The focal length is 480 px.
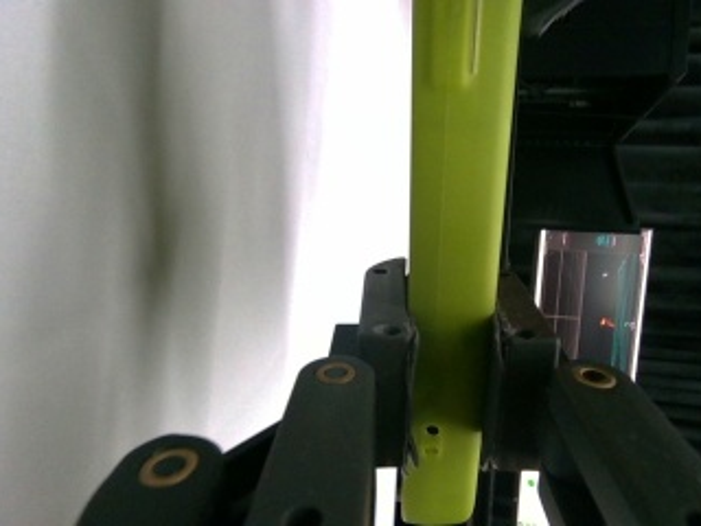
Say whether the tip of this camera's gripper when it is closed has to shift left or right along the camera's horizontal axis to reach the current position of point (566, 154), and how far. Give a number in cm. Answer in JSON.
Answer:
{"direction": "right", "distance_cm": 61.1}

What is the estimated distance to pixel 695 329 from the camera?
1555 mm

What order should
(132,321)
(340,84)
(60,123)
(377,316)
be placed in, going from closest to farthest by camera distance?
(377,316), (60,123), (132,321), (340,84)

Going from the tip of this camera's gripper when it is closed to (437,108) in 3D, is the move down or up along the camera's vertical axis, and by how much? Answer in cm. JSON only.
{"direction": "up", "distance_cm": 3.0}

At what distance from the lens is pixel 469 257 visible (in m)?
0.078

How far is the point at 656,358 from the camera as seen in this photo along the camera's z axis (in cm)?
159.7

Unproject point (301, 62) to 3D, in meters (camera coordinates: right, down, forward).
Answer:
(-0.021, -0.085, 0.204)

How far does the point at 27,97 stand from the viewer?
0.095 metres

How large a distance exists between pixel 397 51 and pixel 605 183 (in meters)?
1.124

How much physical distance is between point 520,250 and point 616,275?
25.0 cm

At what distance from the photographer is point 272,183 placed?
0.620ft

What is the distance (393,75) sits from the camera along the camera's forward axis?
351 millimetres

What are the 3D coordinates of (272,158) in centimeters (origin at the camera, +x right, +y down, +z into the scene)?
(-3.0, -4.0, 18.7)

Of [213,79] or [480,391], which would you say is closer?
[480,391]

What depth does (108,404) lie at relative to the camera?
0.119 meters

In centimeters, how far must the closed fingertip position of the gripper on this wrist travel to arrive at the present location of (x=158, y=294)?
7.3

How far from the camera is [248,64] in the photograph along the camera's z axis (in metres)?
0.166

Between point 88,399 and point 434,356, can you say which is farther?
point 88,399

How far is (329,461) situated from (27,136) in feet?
0.282

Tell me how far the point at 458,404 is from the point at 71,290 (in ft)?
0.279

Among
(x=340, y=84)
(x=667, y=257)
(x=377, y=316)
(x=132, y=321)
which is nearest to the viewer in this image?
(x=377, y=316)

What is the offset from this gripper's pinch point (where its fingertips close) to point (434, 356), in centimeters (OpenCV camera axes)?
(-0.3, 1.0, -2.7)

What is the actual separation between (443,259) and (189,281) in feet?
0.301

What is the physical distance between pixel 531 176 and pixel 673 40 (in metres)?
0.450

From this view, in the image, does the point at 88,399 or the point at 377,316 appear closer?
the point at 377,316

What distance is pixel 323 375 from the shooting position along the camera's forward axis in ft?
0.229

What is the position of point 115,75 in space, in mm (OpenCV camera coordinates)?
(-54, -43, 114)
